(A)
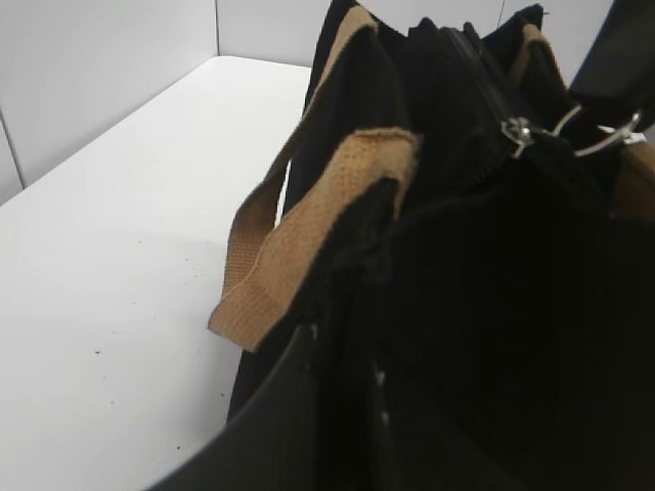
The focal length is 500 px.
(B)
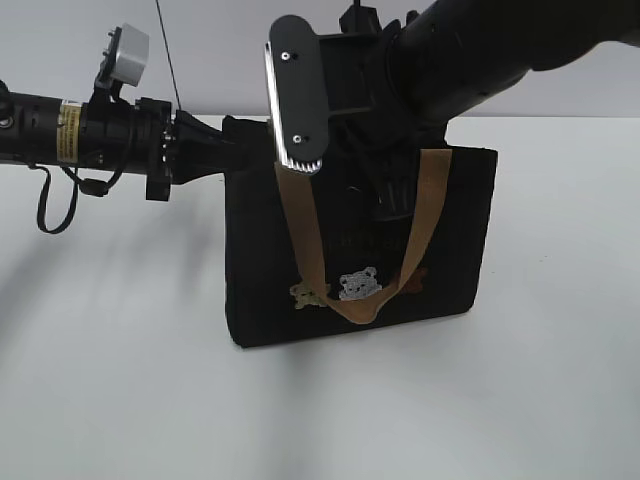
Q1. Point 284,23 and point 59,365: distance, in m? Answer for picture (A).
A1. 0.557 metres

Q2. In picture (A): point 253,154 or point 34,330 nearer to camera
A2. point 34,330

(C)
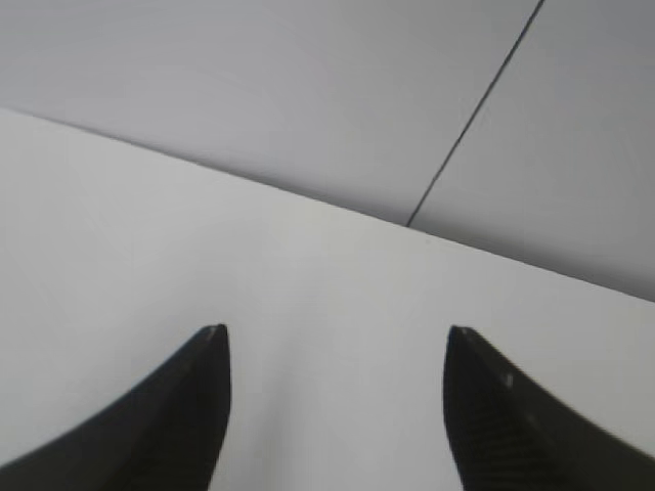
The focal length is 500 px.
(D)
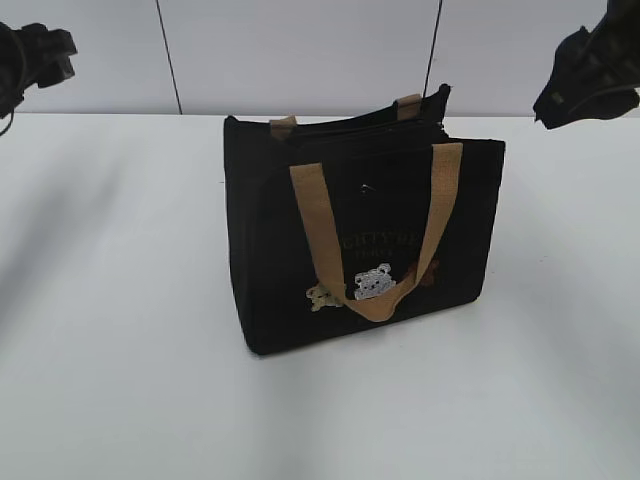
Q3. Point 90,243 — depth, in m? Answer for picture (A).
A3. 0.331 metres

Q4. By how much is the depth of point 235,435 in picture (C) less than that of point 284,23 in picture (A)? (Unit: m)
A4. 0.468 metres

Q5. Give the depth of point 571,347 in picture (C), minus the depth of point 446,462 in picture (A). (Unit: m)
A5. 0.216 metres

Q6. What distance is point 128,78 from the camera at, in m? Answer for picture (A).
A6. 0.509 metres

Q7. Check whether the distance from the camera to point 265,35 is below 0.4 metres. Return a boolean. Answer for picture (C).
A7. true

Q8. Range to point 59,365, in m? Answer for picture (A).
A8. 0.252 metres

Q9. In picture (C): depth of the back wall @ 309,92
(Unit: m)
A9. 0.281 metres

